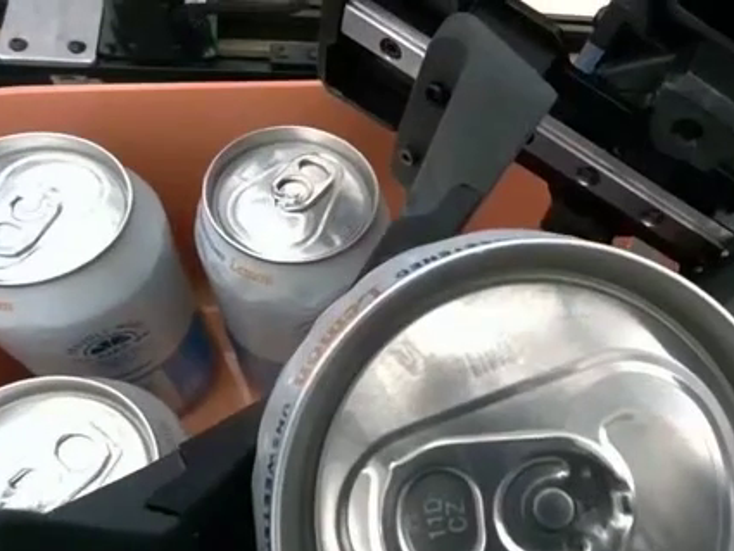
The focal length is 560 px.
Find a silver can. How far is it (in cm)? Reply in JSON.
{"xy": [44, 239], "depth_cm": 15.4}
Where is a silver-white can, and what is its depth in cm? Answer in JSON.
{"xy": [294, 213], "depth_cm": 17.4}
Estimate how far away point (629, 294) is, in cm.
7.1
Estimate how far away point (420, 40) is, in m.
0.14
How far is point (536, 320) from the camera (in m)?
0.07
